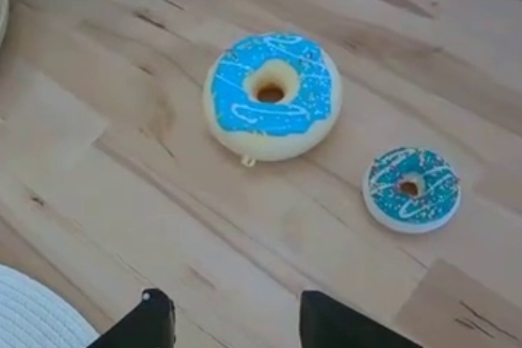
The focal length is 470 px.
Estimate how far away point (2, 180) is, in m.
0.324
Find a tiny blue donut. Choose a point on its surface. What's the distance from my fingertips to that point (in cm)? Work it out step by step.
Where the fingertips would meet: at (237, 309), depth ≈ 10.9 cm
Tiny blue donut: at (412, 193), depth ≈ 25.7 cm
Forward = object depth - fingertip depth = 25.7 - 10.9 = 14.8 cm
Right of the fingertips ≈ 11.1 cm
Down from the fingertips ≈ -3.8 cm
Straight-line distance = √(forward² + right² + down²) = √(14.8² + 11.1² + (-3.8)²) = 18.9 cm
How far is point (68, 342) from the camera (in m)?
0.271
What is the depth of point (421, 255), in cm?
25.3
